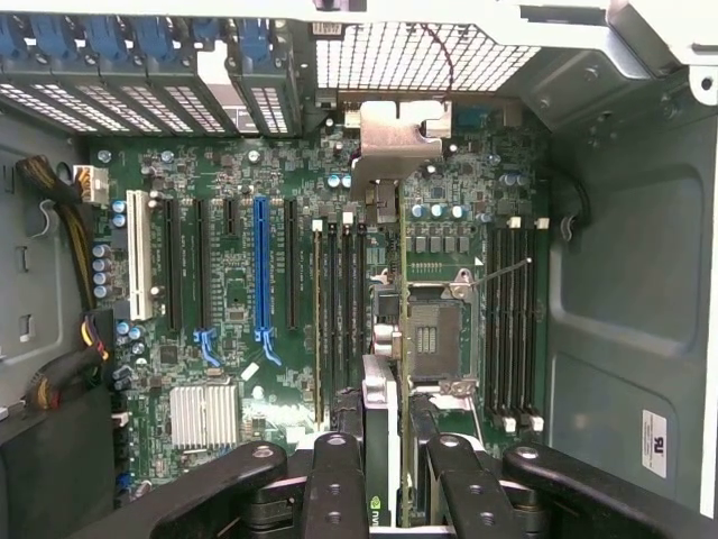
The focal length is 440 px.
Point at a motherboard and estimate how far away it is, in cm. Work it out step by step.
Pixel: (242, 275)
Opposite edges: (115, 312), (546, 286)
Size in pixels = √((546 − 115)² + (312 − 286)²) = 432 px
Real size ≈ 30.8 cm
Depth = focal length × real size ÷ size in pixels = 440 × 30.8 ÷ 432 = 31.4 cm
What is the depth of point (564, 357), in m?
0.31
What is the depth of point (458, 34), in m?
0.20
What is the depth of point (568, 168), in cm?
30.0
